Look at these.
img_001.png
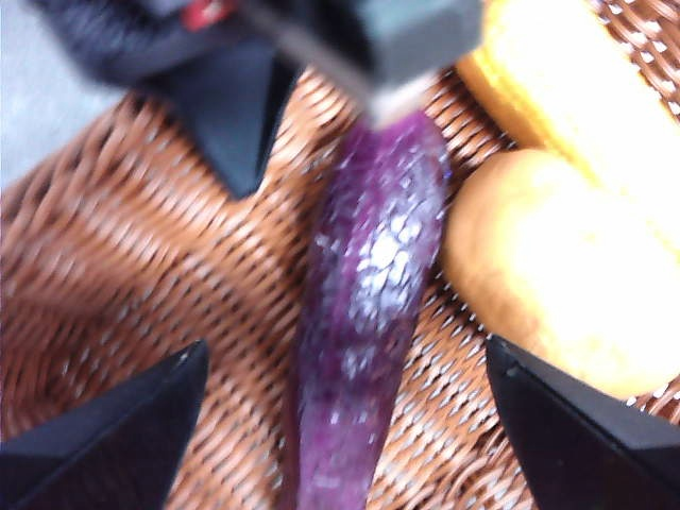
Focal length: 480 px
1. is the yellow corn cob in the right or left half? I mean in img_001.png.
right
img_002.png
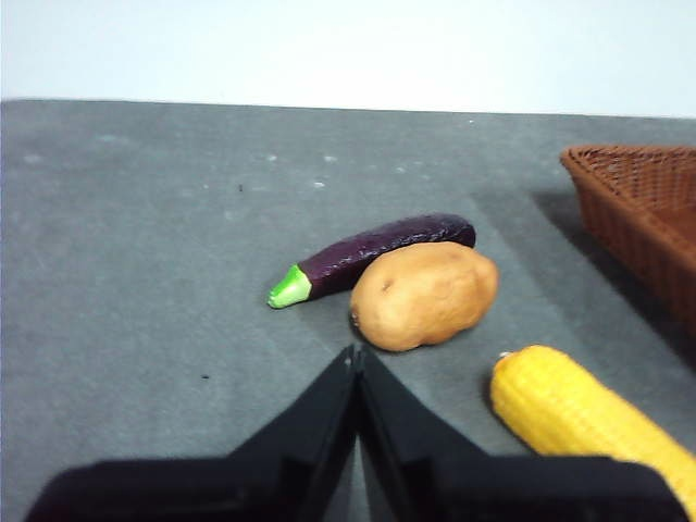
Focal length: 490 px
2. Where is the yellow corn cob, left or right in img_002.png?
right
